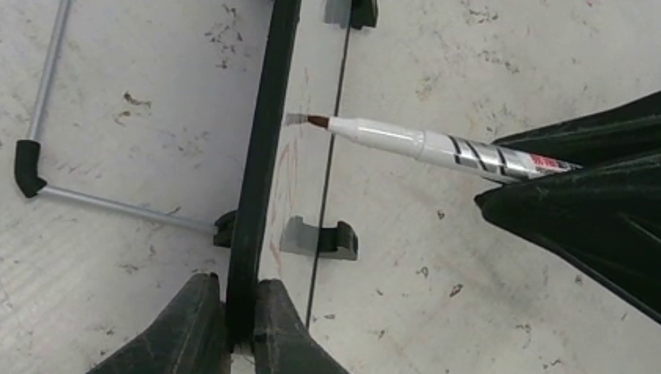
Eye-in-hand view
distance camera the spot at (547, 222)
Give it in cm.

21.4 cm

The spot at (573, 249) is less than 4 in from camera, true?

no

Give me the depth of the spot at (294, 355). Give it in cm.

9.5 cm

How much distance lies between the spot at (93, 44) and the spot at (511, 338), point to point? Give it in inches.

11.2 in

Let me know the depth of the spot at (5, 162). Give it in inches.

11.8 in

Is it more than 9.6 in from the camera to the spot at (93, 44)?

yes

